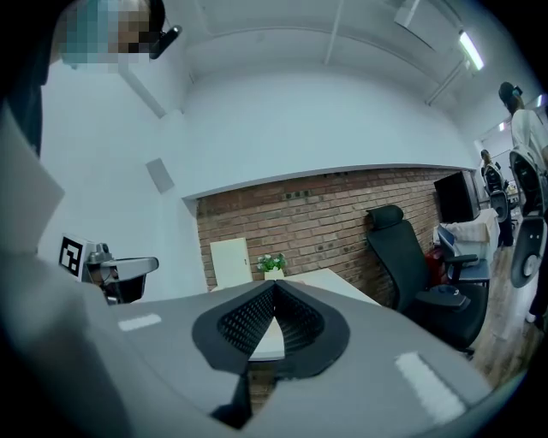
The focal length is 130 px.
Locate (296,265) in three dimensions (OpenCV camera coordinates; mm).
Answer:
(142, 342, 855)

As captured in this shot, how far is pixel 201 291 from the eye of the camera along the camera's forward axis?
2.553 feet

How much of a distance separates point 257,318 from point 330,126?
1.196 m

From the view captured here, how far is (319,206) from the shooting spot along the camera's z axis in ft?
3.008

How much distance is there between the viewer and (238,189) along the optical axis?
0.951 metres

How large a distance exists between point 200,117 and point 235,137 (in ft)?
1.556

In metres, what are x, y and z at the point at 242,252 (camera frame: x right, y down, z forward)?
(-0.216, 0.239, 0.809)

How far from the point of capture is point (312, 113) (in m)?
0.879

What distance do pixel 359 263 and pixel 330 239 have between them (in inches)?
11.70

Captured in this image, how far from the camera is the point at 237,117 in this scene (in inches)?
34.58

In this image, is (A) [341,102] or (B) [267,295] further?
(A) [341,102]

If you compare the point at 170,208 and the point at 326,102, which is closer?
the point at 170,208

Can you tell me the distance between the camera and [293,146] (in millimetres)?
832

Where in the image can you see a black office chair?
(402,249)

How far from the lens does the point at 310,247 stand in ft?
2.862

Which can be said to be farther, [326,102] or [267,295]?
[326,102]

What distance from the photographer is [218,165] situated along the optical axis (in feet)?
2.685

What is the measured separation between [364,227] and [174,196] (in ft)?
4.571
